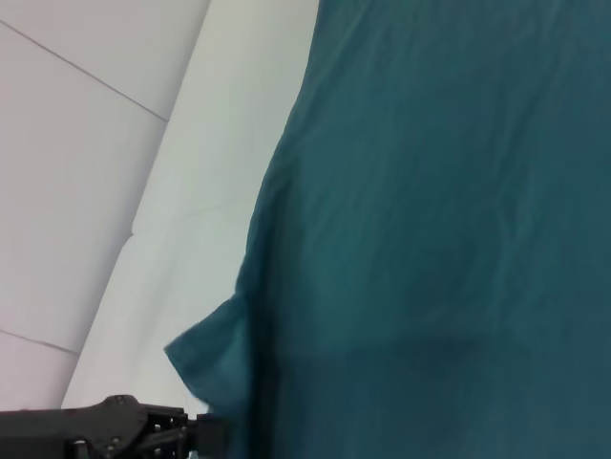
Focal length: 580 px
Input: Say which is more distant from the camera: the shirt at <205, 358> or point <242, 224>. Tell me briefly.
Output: That would be point <242, 224>.
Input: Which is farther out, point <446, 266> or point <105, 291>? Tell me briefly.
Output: I think point <105, 291>.
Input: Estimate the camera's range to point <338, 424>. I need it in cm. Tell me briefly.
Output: Close to 37.9 cm.
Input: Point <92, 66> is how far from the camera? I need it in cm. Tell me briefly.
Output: Point <92, 66> sits about 86.0 cm away.
